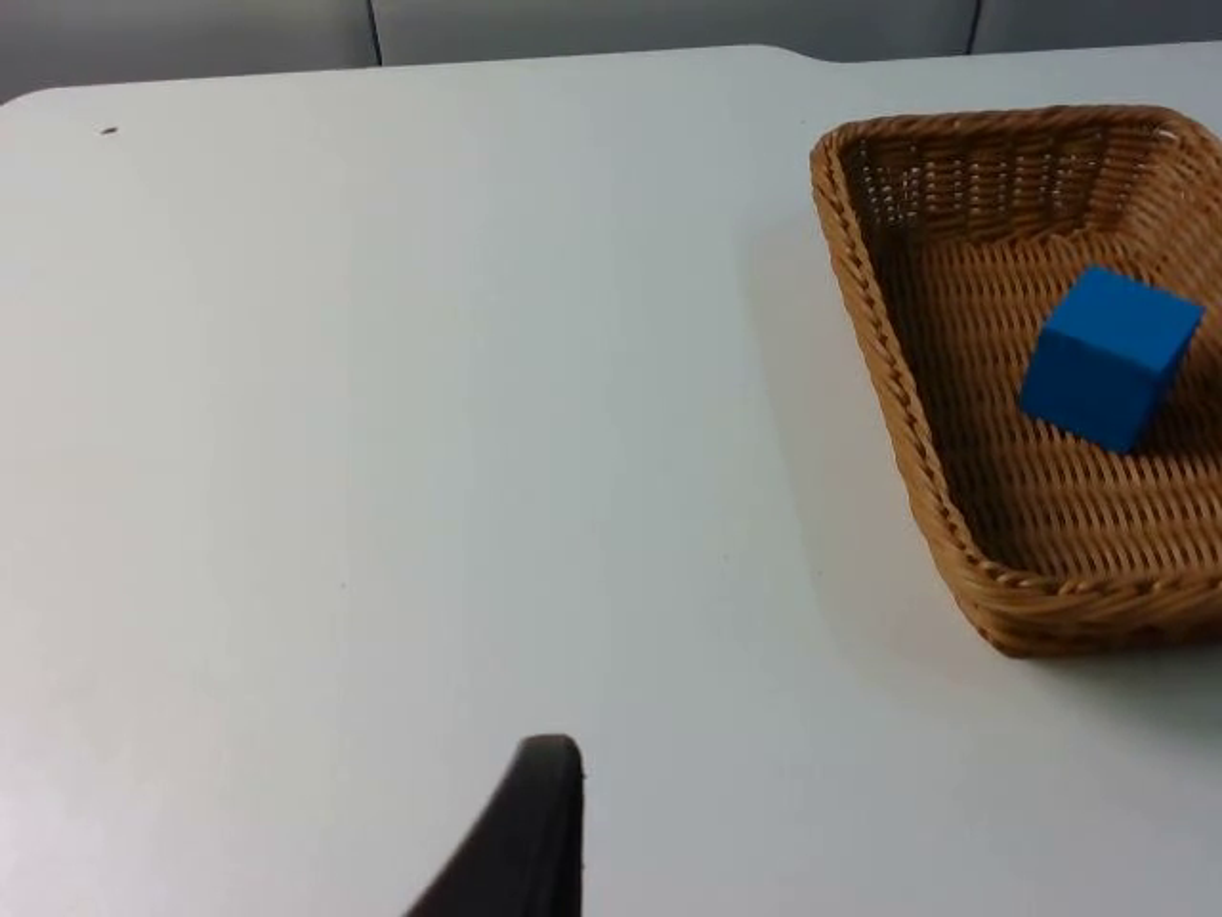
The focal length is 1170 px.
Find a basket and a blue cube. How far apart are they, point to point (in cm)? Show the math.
Basket: pixel (879, 325), depth: about 51.6 cm
Blue cube: pixel (1110, 354), depth: about 49.3 cm
Gap across the image: about 9.2 cm
Depth gap = 51.6 - 49.3 = 2.3 cm
Distance = sqrt(gap across the image^2 + depth gap^2) = sqrt(9.2^2 + 2.3^2) = 9.5 cm
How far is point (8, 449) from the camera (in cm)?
56.2
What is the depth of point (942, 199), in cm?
62.9
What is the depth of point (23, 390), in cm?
58.7
